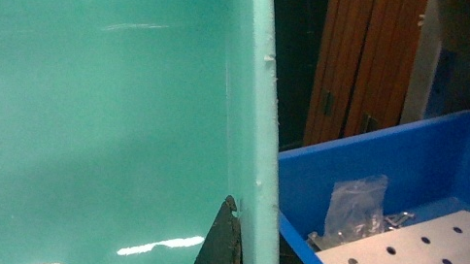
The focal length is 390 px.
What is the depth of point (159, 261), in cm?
16.5
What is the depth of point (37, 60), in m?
0.178
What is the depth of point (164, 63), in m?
0.177
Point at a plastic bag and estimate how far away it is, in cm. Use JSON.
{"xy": [354, 217], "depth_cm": 55.8}
